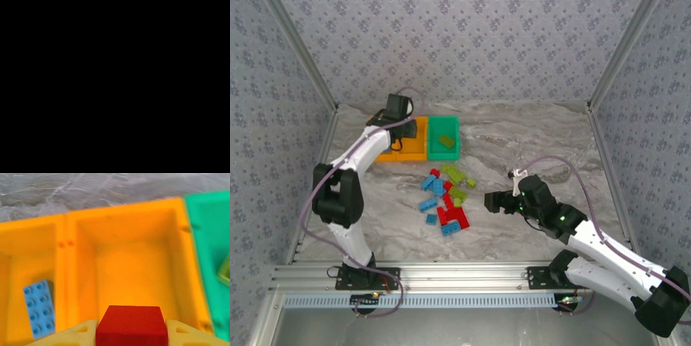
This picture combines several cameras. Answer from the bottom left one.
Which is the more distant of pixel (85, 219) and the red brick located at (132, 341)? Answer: I think pixel (85, 219).
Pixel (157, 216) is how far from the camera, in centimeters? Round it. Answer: It's about 20 centimeters away.
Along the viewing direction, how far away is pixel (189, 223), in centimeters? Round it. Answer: Roughly 18 centimeters from the viewpoint.
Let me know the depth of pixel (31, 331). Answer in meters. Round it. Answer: It's about 0.25 meters away.
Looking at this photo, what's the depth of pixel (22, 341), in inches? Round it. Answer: Around 10 inches.
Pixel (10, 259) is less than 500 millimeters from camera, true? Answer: Yes
